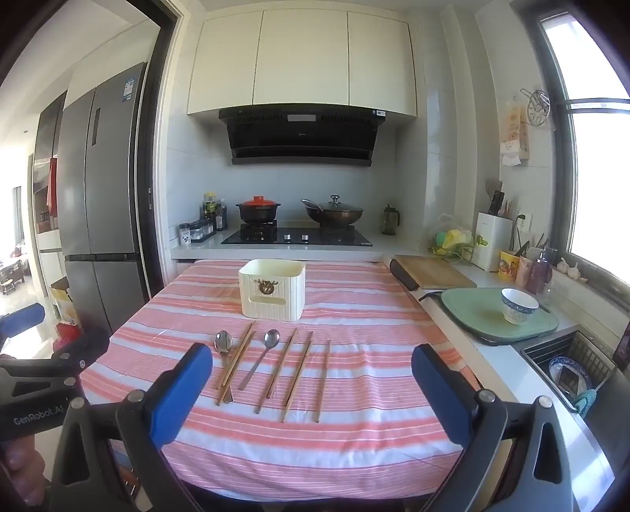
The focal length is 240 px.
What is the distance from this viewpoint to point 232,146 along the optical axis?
1279mm

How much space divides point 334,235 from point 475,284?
774mm

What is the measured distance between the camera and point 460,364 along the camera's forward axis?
1.412 ft

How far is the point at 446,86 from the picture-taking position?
0.846 meters

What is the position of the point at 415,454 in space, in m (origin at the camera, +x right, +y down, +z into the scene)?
(0.156, 0.273, 0.261)

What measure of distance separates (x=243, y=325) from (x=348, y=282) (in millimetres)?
418

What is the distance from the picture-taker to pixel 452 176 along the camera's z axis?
40.38 inches

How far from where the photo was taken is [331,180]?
150.8cm

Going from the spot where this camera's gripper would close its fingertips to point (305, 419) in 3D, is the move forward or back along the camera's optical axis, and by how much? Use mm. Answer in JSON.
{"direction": "forward", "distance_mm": 202}

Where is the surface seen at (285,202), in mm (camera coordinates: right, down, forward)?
(-168, -462, 1554)

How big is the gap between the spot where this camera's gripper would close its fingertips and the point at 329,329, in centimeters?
47.1

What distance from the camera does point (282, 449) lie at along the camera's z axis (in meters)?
0.275

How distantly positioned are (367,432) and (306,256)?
84.0cm

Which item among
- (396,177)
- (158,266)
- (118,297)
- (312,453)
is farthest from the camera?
(396,177)

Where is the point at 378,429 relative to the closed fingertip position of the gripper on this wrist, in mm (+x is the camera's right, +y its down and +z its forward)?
(104, 208, 179)

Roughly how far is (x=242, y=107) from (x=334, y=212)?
0.751 m

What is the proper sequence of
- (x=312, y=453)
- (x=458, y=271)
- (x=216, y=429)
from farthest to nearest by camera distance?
(x=458, y=271), (x=216, y=429), (x=312, y=453)

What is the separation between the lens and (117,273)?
1027mm

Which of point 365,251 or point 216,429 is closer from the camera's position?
point 216,429

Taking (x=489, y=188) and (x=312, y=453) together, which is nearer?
(x=312, y=453)

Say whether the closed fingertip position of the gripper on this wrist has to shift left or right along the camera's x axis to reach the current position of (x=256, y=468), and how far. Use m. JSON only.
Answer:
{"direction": "left", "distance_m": 0.076}

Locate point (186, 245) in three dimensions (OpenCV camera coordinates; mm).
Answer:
(-625, -135, 1100)

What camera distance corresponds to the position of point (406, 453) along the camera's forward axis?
0.866ft

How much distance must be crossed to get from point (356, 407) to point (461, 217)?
3.521 ft

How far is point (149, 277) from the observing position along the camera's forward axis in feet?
3.354

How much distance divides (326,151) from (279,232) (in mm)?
577

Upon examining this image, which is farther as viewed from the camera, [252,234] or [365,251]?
[252,234]
